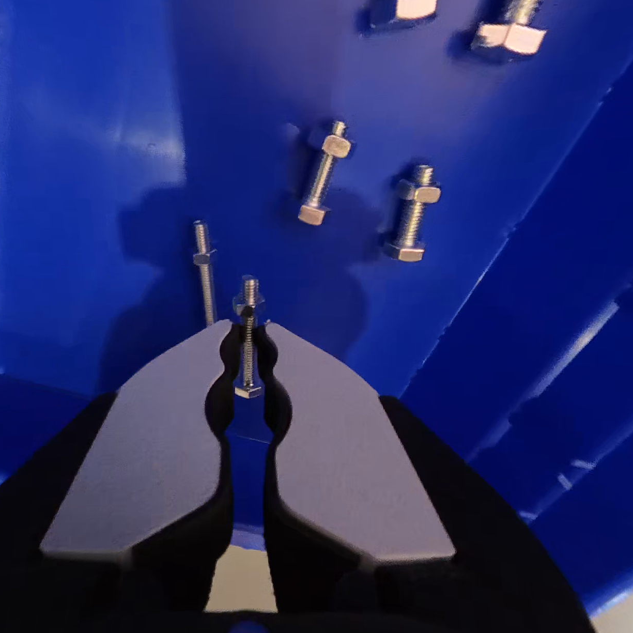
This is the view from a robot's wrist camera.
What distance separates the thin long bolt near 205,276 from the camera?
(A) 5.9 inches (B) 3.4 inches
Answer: (A) 5.9 inches
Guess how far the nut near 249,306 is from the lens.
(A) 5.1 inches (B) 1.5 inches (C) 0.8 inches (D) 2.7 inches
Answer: (A) 5.1 inches
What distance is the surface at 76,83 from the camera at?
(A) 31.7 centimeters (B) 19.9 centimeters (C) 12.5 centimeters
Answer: (C) 12.5 centimeters
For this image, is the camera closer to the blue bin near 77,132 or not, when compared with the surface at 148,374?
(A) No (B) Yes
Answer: (A) No
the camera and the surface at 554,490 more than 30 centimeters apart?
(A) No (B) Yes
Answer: (A) No
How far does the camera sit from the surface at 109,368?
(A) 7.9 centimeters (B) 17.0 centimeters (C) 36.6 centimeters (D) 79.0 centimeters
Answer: (B) 17.0 centimeters
